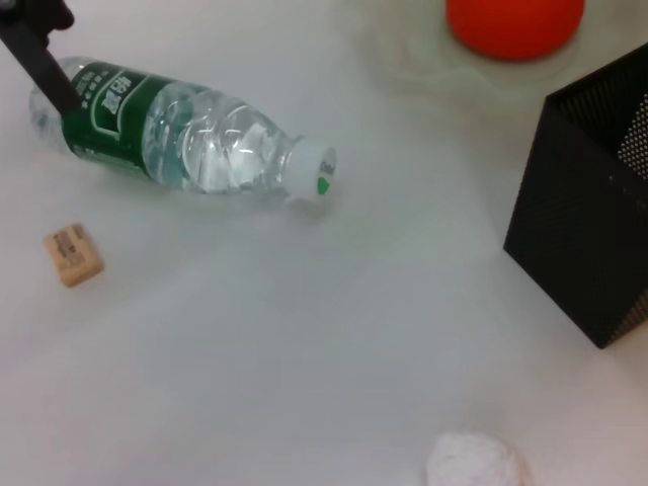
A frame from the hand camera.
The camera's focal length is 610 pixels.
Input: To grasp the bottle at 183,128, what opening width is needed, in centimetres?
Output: roughly 5.8 centimetres
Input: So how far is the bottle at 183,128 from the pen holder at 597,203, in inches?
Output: It comes to 8.2 inches.
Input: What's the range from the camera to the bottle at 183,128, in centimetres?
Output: It's roughly 32.9 centimetres from the lens.
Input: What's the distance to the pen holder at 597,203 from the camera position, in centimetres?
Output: 23.9 centimetres, roughly.
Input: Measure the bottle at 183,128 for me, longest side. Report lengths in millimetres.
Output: I'd put the bottle at 183,128 at 183 millimetres.
